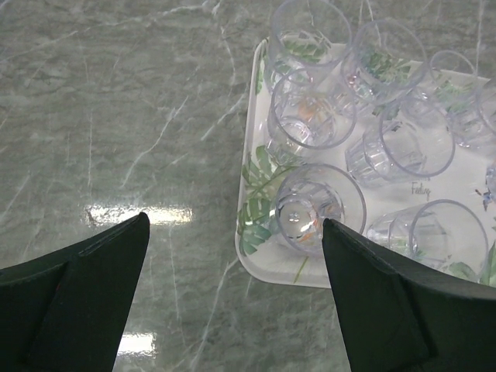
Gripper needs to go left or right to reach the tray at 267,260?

The answer is right.

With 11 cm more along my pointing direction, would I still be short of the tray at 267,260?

No.

